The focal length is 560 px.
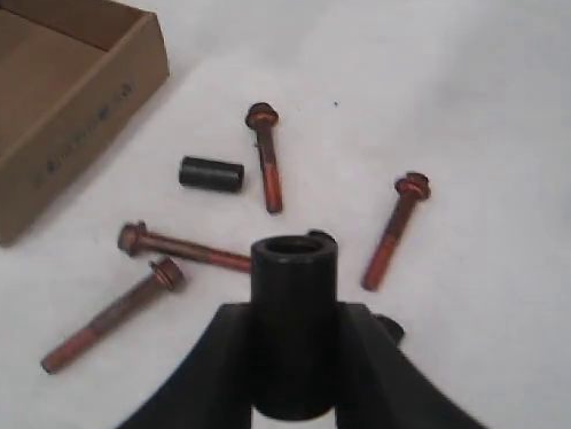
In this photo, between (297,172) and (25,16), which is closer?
(297,172)

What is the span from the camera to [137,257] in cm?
29.8

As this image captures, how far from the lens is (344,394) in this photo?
0.338 feet

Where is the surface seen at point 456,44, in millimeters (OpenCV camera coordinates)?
(117, -117, 386)

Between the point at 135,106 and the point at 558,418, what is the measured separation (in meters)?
0.279

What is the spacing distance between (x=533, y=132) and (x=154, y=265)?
0.238 m

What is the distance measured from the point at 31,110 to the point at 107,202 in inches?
3.42

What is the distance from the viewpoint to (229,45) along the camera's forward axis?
1.257 ft

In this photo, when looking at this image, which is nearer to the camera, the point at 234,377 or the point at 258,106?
the point at 234,377

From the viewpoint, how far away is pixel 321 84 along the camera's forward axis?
36.6 centimetres

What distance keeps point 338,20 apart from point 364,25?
0.018m

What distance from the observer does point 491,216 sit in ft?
1.031

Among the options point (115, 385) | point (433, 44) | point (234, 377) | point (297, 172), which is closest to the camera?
point (234, 377)

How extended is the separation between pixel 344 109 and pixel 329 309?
0.260 m

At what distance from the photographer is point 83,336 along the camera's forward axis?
0.268 metres

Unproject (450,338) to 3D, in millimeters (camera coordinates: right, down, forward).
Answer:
(80, 60, 278)

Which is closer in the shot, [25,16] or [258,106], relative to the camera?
[258,106]

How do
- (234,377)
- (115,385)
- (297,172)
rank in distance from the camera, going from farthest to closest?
(297,172), (115,385), (234,377)

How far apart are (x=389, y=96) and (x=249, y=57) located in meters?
0.097

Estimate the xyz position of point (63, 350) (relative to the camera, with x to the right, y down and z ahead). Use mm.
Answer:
(-102, 62, 265)

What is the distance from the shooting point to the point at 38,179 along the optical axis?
0.956ft

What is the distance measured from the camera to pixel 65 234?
1.001 feet

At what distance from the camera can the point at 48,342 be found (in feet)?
0.902
